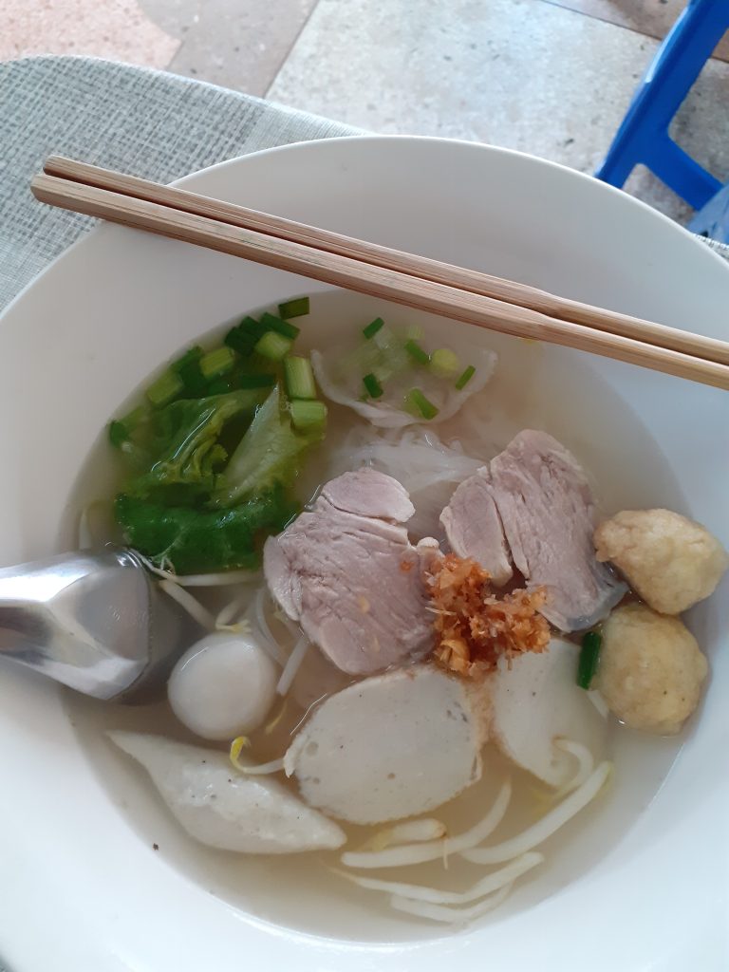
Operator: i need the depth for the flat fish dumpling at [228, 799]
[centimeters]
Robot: Approximately 24.2 centimeters.
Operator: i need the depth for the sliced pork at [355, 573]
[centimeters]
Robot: Approximately 25.6 centimeters.
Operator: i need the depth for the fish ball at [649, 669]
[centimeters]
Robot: Approximately 23.7 centimeters.
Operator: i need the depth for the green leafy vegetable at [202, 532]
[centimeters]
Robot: Approximately 25.2 centimeters.
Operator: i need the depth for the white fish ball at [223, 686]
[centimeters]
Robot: Approximately 24.8 centimeters.
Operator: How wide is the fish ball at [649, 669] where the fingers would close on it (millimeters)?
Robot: About 30 millimeters across.
